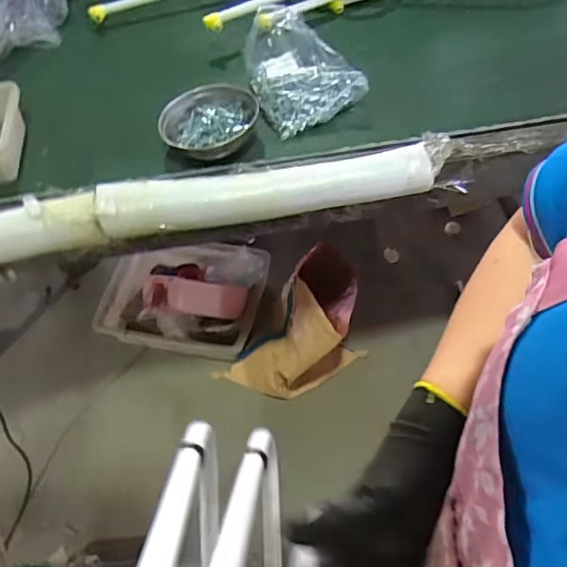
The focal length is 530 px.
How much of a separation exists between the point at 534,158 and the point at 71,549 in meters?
1.366

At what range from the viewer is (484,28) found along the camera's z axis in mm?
993

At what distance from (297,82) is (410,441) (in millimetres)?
702

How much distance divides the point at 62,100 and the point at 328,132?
0.633 meters

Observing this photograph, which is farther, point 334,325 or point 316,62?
point 334,325

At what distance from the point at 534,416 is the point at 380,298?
61.26 inches

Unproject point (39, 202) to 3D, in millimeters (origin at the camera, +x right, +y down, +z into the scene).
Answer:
(-348, -117, 782)

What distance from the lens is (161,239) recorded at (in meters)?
0.836

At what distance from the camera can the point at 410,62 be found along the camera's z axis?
0.977 metres

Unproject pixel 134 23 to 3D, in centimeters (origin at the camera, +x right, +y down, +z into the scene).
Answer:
(-30.2, -53.1, 109.8)

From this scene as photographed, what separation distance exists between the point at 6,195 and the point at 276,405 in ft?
3.101

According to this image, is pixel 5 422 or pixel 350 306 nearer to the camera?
pixel 350 306

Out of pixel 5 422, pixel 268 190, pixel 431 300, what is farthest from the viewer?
pixel 431 300

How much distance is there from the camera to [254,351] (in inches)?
59.59

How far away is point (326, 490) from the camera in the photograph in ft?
5.215

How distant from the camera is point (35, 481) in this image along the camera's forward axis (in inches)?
59.33

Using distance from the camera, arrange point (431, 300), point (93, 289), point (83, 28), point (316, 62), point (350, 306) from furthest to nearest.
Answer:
point (93, 289) → point (431, 300) → point (350, 306) → point (83, 28) → point (316, 62)

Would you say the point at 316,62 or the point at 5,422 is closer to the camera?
the point at 316,62

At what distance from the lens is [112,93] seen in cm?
117.6

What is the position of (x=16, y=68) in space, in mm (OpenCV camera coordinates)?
(-519, -421, 1068)

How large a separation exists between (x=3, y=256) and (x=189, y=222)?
0.878 ft

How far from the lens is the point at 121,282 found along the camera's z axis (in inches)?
66.54

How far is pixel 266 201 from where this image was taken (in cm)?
78.1
